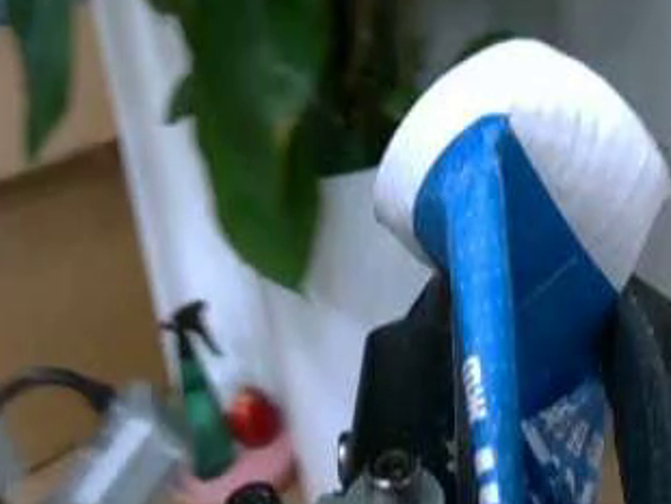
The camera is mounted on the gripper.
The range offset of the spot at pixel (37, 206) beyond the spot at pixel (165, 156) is 0.17 metres.
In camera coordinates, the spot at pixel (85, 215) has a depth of 1.31 metres.
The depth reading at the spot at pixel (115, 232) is 1.33 metres.
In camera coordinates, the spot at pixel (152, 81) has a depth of 1.09 metres.
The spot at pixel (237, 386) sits 1.21 metres from the camera.
